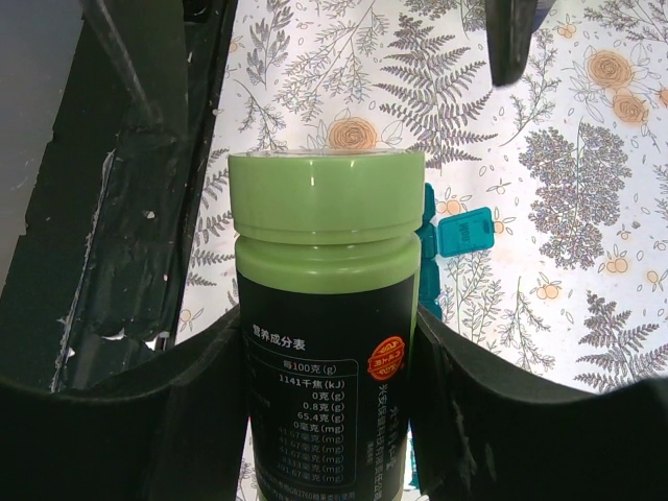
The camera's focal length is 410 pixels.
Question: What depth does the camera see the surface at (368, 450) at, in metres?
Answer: 0.106

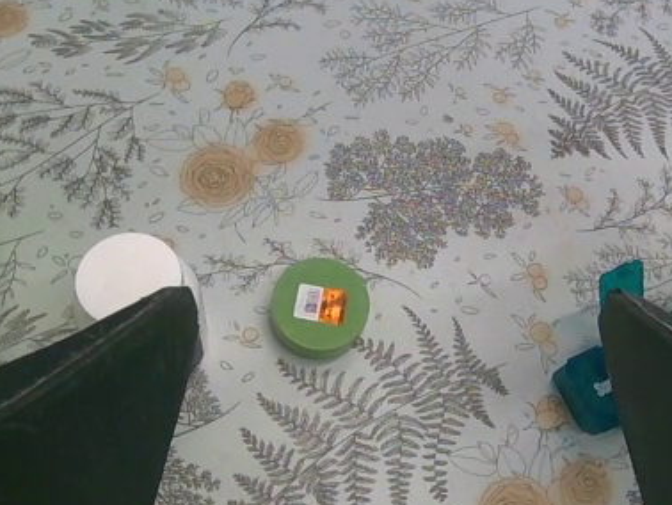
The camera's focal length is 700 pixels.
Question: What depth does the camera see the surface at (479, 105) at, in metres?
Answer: 0.433

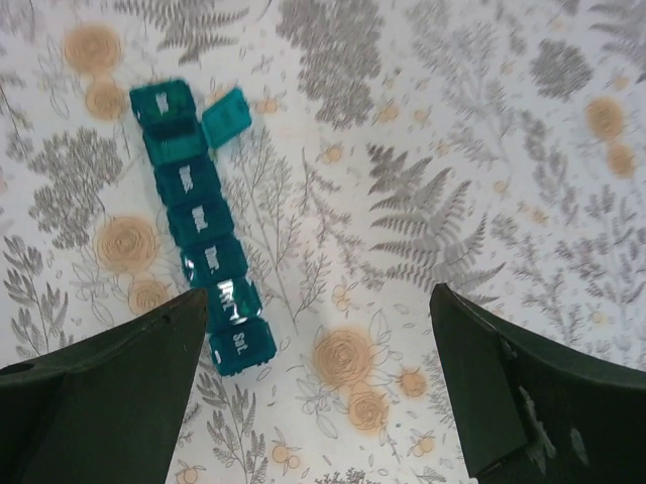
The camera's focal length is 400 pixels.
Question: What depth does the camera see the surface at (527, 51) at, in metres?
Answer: 0.346

